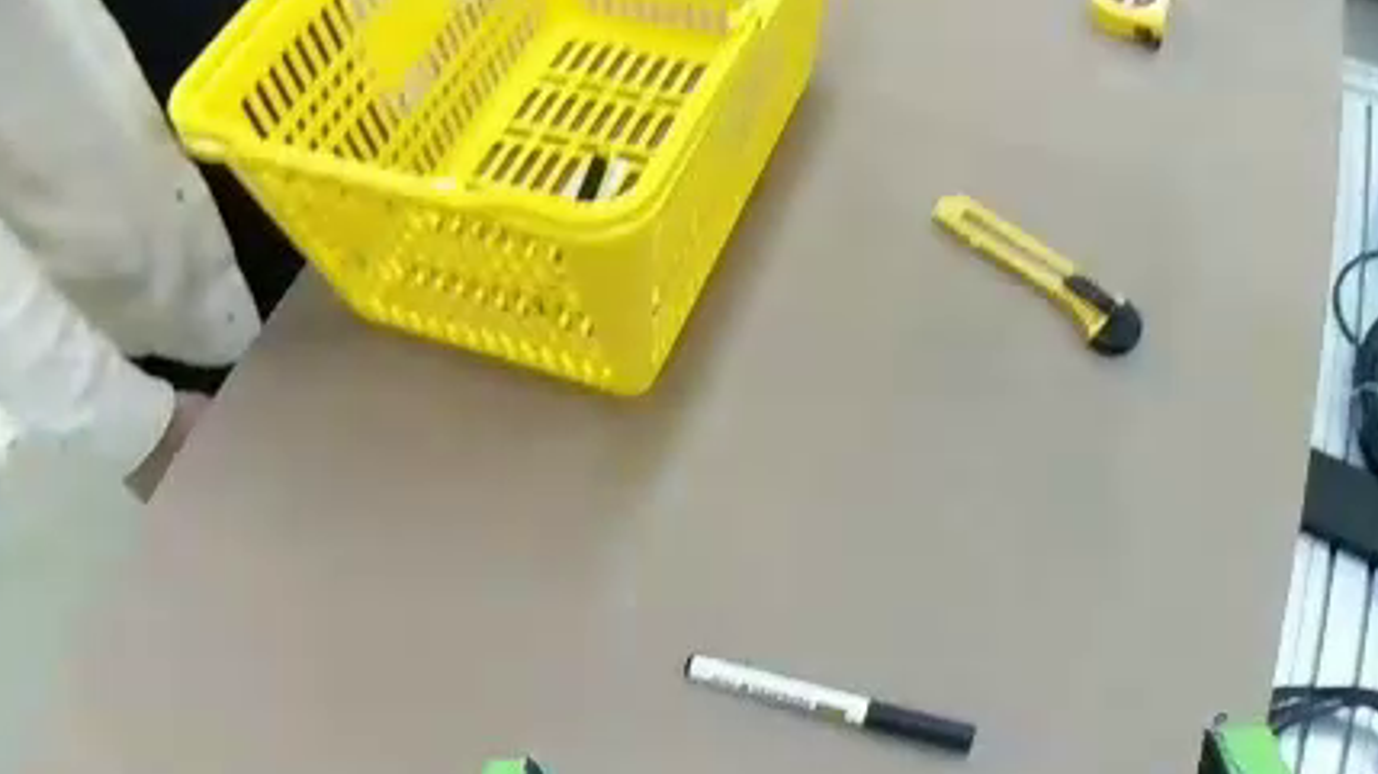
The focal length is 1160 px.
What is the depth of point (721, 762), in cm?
51.4
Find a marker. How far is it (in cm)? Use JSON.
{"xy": [827, 708], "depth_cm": 52.6}
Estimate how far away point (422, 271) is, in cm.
54.0
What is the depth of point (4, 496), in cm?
154.8
